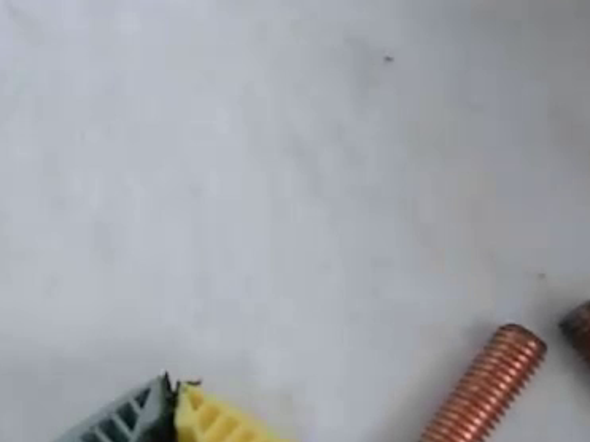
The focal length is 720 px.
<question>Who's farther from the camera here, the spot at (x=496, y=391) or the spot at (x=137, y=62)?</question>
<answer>spot at (x=137, y=62)</answer>
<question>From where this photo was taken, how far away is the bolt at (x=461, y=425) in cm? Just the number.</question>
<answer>14.7</answer>
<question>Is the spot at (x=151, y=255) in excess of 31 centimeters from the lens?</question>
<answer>no</answer>
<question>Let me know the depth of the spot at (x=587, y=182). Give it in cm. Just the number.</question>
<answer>16.1</answer>
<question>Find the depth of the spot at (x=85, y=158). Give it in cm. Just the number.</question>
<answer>17.1</answer>
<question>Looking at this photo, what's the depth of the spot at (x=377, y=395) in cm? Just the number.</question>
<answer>15.6</answer>
